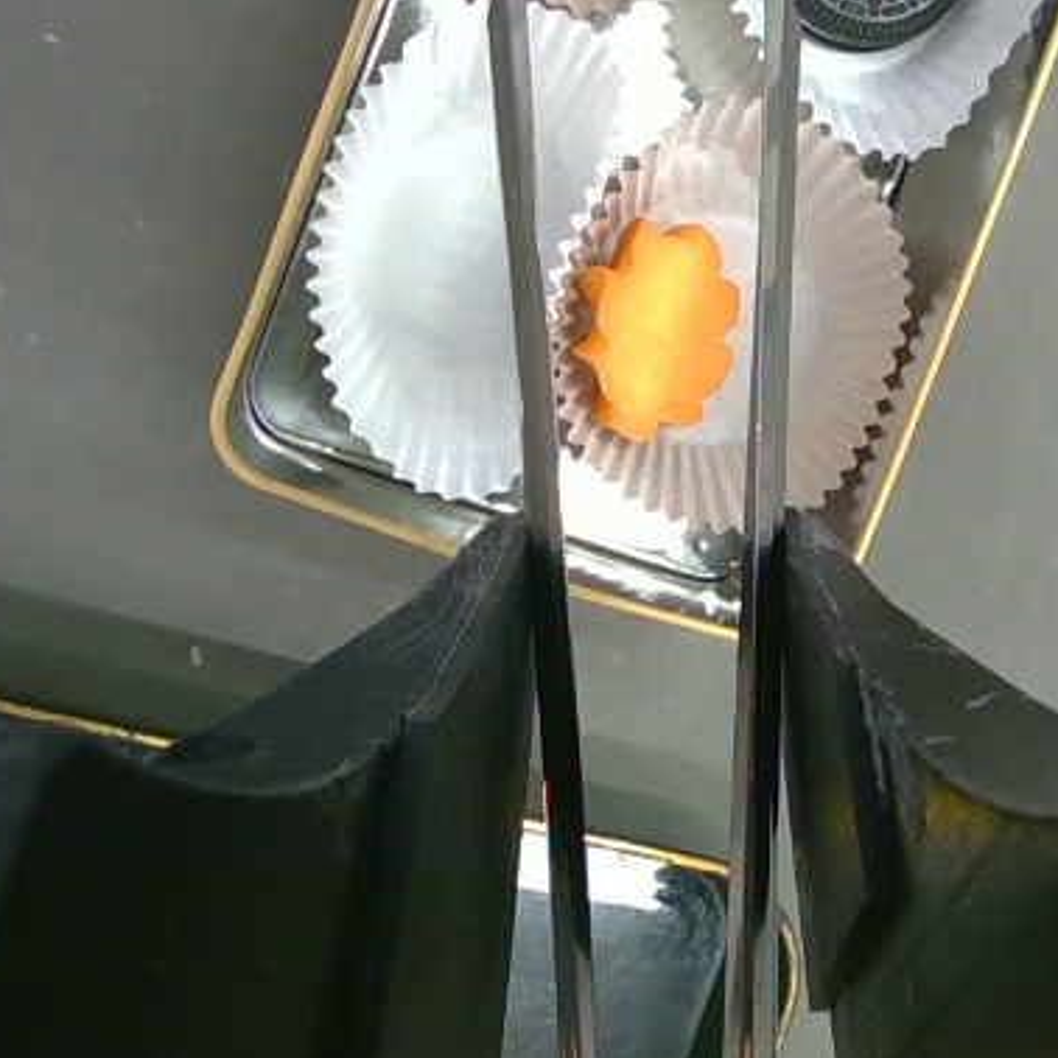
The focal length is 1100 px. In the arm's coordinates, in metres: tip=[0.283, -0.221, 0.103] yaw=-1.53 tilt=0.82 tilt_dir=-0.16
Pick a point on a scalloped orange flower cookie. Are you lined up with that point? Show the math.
Scalloped orange flower cookie: pixel (664, 303)
Going straight down, the gripper lands at: (591, 476)
Error right in the image ≈ 0.014 m
Error up in the image ≈ 0.033 m
Image right, in the arm's axes = (cos(yaw), sin(yaw)) = (cos(-1.53), sin(-1.53)) = (0.041, -0.999)
Image up, in the arm's axes = (-sin(yaw), cos(yaw)) = (0.999, 0.041)
Move = error right × image right + error up × image up = 0.014 × (0.041, -0.999) + 0.033 × (0.999, 0.041) = (0.034, -0.013) m
New position = tip + move = (0.283, -0.221) + (0.034, -0.013) = (0.317, -0.234) m
Length of the move = √(0.034² + (-0.013)²) = 0.036 m
Lined up (within 0.02 m)? 0.036 ≥ 0.02, so no
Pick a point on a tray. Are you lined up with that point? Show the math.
Tray: pixel (289, 443)
Going straight down, the gripper lands at: (591, 476)
Error right in the image ≈ -0.060 m
Error up in the image ≈ 0.006 m
Image right, in the arm's axes = (cos(yaw), sin(yaw)) = (cos(-1.53), sin(-1.53)) = (0.041, -0.999)
Image up, in the arm's axes = (-sin(yaw), cos(yaw)) = (0.999, 0.041)
Move = error right × image right + error up × image up = -0.060 × (0.041, -0.999) + 0.006 × (0.999, 0.041) = (0.004, 0.060) m
New position = tip + move = (0.283, -0.221) + (0.004, 0.060) = (0.287, -0.161) m
Length of the move = √(0.004² + 0.060²) = 0.060 m
Lined up (within 0.02 m)? 0.060 ≥ 0.02, so no
